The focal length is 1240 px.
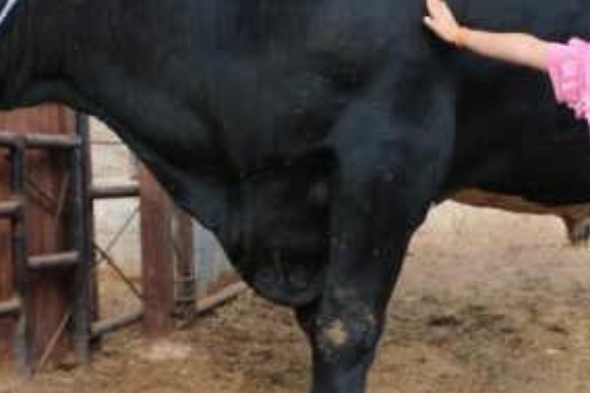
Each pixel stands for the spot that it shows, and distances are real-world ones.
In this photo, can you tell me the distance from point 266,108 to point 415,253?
15.4ft

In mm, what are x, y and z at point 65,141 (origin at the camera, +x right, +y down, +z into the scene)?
(-1025, -246, 5603)

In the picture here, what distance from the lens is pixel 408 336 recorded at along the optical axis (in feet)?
19.1

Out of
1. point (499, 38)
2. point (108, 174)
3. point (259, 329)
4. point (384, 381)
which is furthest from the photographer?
point (108, 174)

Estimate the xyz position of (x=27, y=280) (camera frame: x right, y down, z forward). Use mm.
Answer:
(-1112, 349, 5248)

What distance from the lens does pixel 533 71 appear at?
4.25 m

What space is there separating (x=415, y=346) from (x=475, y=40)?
2.31 m

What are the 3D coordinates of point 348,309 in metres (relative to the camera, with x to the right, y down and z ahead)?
(0.16, 0.34, 3.71)

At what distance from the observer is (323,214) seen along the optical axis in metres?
3.85

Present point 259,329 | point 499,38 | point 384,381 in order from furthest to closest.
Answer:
1. point 259,329
2. point 384,381
3. point 499,38

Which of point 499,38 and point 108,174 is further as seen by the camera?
point 108,174

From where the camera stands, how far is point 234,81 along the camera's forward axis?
12.3 feet

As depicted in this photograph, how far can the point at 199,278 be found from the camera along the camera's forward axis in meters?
6.78

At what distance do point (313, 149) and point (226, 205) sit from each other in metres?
0.38

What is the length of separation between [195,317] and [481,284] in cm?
173

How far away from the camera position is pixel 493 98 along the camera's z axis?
4.15 meters

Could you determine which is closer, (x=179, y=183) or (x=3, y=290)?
(x=179, y=183)

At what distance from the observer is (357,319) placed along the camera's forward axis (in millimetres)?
3712

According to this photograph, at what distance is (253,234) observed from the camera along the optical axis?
12.7ft

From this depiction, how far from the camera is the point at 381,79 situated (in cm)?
368

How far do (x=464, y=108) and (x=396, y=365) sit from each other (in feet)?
5.08

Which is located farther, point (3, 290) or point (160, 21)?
point (3, 290)

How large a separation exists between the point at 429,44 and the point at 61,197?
8.06 ft
